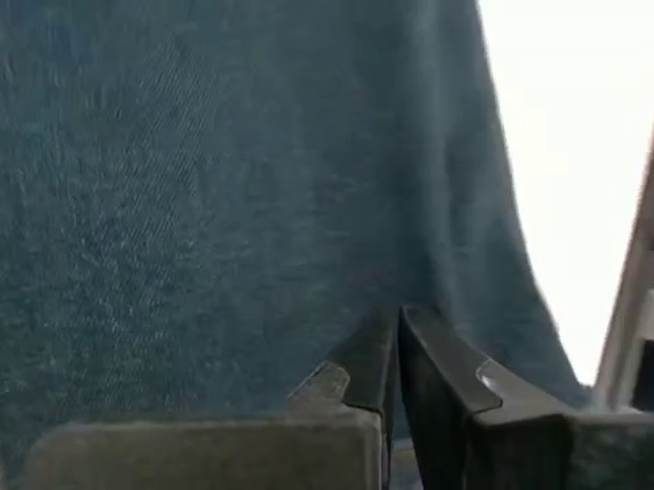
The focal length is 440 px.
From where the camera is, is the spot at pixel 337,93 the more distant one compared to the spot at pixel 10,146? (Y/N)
Y
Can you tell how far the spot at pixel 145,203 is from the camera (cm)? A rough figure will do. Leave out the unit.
14
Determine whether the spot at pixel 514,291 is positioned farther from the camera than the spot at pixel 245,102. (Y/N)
Y
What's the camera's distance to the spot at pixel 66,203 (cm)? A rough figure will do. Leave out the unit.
13
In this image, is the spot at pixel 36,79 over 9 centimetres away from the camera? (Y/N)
Y
